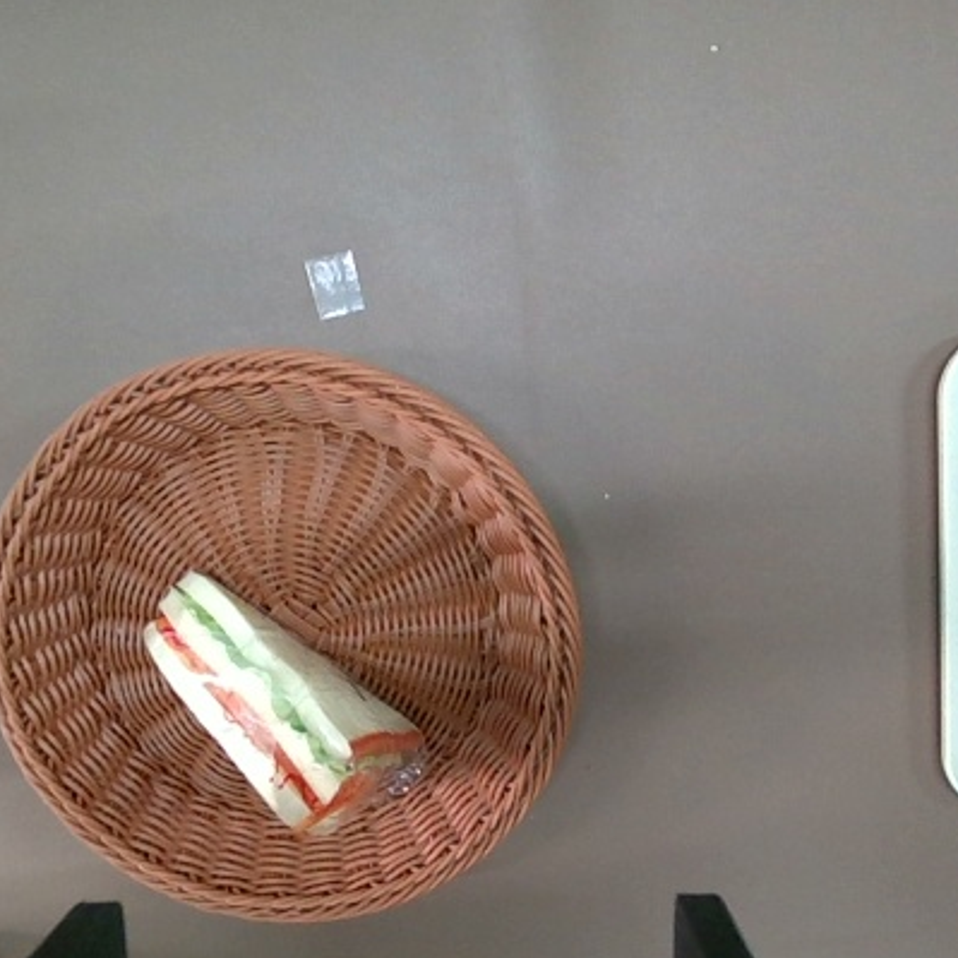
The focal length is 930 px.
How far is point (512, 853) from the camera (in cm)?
54.2
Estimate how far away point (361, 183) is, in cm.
46.2
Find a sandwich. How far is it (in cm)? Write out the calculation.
Position in the image: (282, 702)
Edges: (168, 593), (373, 798)
Span in pixels = √((373 − 168)² + (798 − 593)²) = 290 px
Actual span ≈ 14.1 cm
Depth = focal length × actual span ÷ span in pixels = 930 × 14.1 ÷ 290 = 45.2 cm
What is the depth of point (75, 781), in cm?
48.7
